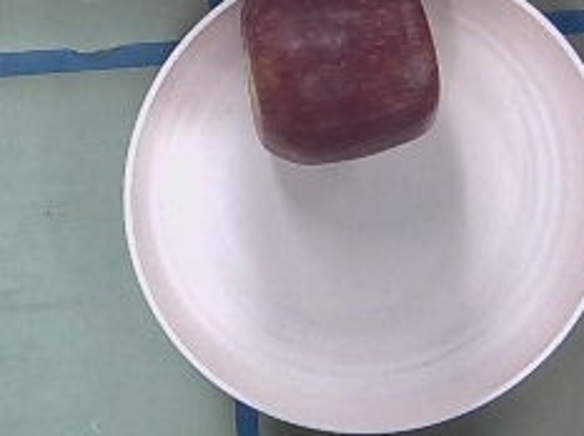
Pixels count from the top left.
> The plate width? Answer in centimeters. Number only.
19.5
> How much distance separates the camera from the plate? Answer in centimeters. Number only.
49.7
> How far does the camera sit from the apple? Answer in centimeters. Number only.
40.3
